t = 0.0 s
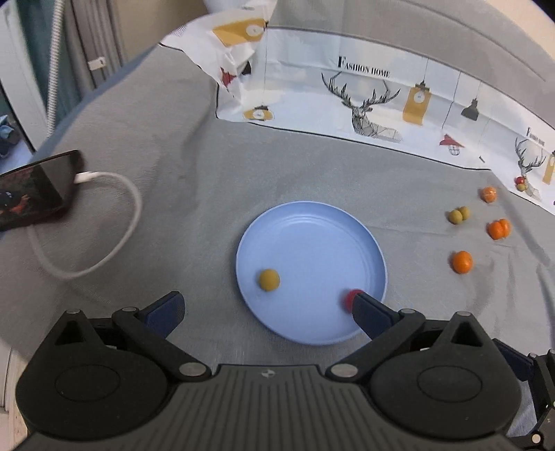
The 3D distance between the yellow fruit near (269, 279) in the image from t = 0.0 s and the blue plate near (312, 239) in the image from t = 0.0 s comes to 9.1 centimeters.
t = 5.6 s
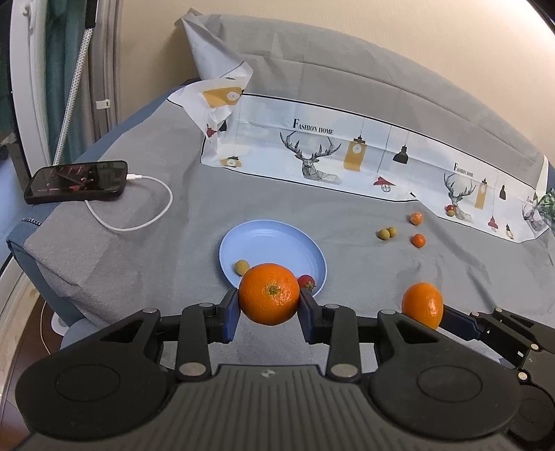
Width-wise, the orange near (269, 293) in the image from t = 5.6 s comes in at 3.2 centimeters.
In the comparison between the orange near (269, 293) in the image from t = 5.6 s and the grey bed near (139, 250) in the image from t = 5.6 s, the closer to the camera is the orange.
